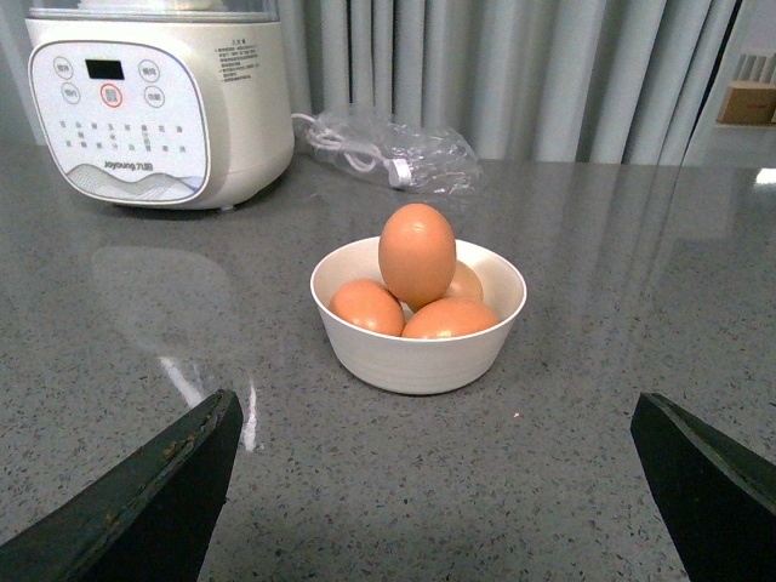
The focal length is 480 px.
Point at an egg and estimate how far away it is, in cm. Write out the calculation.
Position in the image: (361, 302)
Opposite edges: (335, 293), (403, 315)
Apparent size = √((403 − 335)² + (315 − 293)²) = 71 px
True size ≈ 4.0 cm
Depth = focal length × true size / apparent size = 480 × 4.0 / 71 = 27.0 cm
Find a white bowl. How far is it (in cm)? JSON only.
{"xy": [397, 364], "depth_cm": 23.3}
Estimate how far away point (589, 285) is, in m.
0.364
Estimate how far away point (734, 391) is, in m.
0.264
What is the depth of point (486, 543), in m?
0.186
